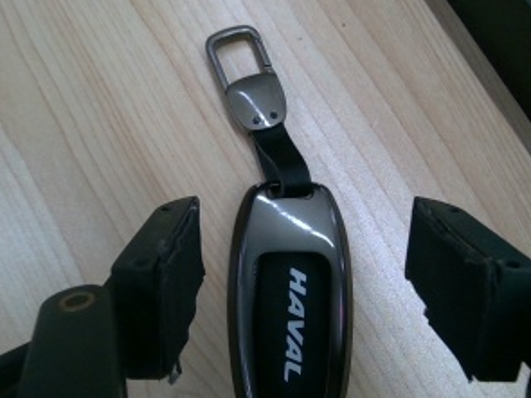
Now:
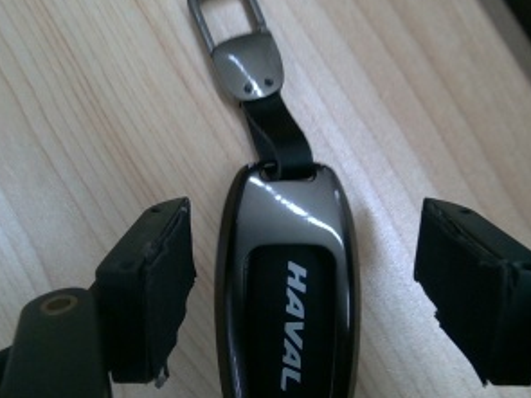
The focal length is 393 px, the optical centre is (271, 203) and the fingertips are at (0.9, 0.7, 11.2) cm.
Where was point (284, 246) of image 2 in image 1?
[287, 253]
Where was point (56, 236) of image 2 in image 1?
[92, 246]
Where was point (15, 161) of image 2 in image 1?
[58, 181]
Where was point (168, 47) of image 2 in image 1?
[189, 86]
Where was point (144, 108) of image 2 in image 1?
[168, 137]
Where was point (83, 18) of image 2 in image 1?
[118, 62]
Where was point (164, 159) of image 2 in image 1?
[184, 180]
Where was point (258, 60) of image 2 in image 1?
[265, 96]
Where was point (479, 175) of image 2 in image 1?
[459, 193]
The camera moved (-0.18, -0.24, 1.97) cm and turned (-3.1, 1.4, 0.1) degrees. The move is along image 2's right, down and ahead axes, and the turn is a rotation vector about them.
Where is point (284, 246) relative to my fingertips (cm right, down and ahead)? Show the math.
In image 1: (287, 253)
Lens distortion: small
Corrected for the turn = (287, 253) rotated by (3.1, -1.4, -0.1) degrees = (277, 231)
Shift in y = 231 - 246 = -15 px
Pixels from centre = 231 - 203 = 28 px
Depth = (focal length · move down - pixels from centre · move ahead) / shift = (393 · (-0.24) - 28 · 1.97) / (-15) = (-94.32 - 55.16) / (-15) = -149.48 / (-15) = 10.0 cm
Right of the camera = (x - centre x) · depth / focal length = (284 - 271) · 10.0 / 393 = 0.3 cm
Down from the camera = (y - centre y) · depth / focal length = (246 - 203) · 10.0 / 393 = 1.1 cm
From the fingertips = (right, down, depth) - fingertips = (0.3, 1.1, 10.0) - (0.9, 0.7, 11.2) = (-0.6, 0.4, -1.2) cm
Between the fingers? yes
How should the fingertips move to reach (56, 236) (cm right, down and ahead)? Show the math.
In image 1: (92, 246)
Lens distortion: small
Corrected for the turn = (92, 246) rotated by (3.1, -1.4, -0.1) degrees = (81, 225)
Shift in x = 81 - 56 = 25 px
Pixels from centre = 81 - 271 = -190 px
Depth = (focal length · move right - pixels from centre · move ahead) / shift = (393 · (-0.18) - (-190) · 1.97) / 25 = (-70.74 - (-374.3)) / 25 = 303.56 / 25 = 12.1 cm
Right of the camera = (x - centre x) · depth / focal length = (56 - 271) · 12.1 / 393 = -6.6 cm
Down from the camera = (y - centre y) · depth / focal length = (236 - 203) · 12.1 / 393 = 1.0 cm
From the fingertips = (right, down, depth) - fingertips = (-6.6, 1.0, 12.1) - (0.9, 0.7, 11.2) = (-7.5, 0.3, 0.9) cm
Between the fingers? no
